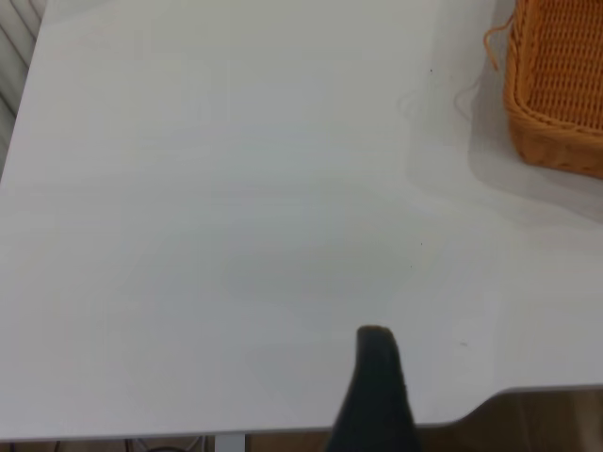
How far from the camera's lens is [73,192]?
1.796 feet

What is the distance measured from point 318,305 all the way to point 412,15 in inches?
14.14

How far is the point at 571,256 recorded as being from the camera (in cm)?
50.9

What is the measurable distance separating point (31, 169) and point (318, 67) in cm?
30.5

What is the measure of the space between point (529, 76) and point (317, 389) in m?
0.356

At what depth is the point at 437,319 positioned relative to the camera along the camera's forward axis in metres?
0.482

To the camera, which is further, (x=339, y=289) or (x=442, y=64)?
(x=442, y=64)

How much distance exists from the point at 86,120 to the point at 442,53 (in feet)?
1.235

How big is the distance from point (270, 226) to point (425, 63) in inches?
9.86

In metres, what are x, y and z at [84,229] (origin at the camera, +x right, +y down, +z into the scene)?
(-0.203, -0.003, 0.529)

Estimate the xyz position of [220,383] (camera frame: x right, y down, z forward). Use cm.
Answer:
(-7.0, 12.0, 46.0)

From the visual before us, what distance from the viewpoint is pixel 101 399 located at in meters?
0.457

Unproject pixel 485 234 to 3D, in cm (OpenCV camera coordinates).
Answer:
(16.0, 0.1, 52.0)

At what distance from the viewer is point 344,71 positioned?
0.612 m

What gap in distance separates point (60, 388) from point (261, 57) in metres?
0.379

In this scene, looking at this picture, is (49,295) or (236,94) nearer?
(49,295)

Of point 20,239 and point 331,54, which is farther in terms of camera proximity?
point 331,54

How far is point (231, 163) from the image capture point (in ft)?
1.839

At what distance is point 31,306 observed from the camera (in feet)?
1.625

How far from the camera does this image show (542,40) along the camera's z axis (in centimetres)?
59.7

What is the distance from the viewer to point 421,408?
0.446 m
